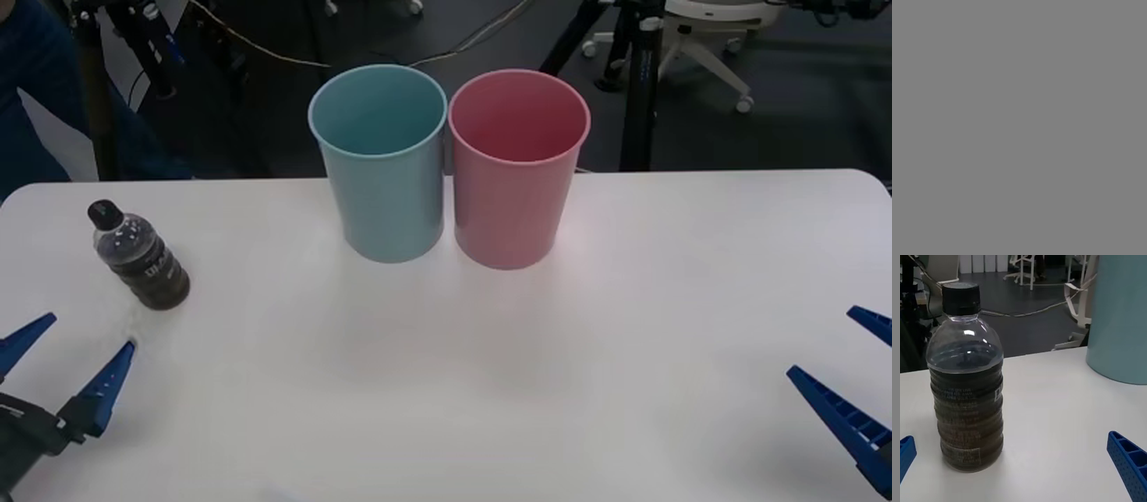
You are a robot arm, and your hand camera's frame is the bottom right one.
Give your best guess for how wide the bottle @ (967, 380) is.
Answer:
6.5 centimeters
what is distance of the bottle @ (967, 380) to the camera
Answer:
21.1 centimeters
